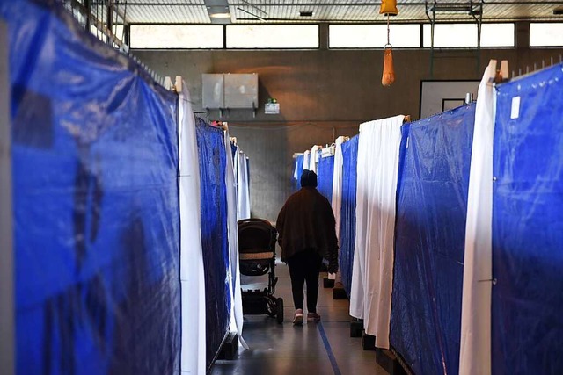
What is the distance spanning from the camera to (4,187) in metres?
1.32

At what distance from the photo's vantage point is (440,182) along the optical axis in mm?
4035

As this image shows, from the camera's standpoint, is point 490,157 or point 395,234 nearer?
point 490,157

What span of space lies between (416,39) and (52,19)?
17665 mm

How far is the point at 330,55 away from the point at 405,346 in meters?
14.5

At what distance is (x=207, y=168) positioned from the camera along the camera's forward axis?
4.88 meters

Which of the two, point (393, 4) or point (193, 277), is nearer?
point (193, 277)

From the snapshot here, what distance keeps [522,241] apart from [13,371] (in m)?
2.02

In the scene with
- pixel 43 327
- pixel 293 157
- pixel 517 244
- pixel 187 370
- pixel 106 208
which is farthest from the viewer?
pixel 293 157

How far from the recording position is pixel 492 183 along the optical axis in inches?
118

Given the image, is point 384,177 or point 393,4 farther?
point 393,4

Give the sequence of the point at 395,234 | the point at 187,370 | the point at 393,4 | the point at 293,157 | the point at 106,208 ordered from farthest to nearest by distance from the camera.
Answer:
the point at 293,157, the point at 393,4, the point at 395,234, the point at 187,370, the point at 106,208

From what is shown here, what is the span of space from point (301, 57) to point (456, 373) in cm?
1568

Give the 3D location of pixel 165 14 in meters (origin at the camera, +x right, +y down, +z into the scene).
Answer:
(-3.02, -4.52, 17.08)

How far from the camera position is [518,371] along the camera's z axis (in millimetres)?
2674

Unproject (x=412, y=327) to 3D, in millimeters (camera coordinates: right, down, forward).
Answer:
(955, 1023, 4785)

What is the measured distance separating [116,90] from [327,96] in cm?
1669

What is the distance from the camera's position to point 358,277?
21.9 ft

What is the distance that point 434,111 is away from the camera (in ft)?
60.5

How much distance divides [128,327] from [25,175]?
112 centimetres

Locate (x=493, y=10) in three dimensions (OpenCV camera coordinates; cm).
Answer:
(553, -463, 1703)

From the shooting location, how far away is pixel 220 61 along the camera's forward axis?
18.4 meters

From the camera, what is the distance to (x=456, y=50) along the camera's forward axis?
59.8ft
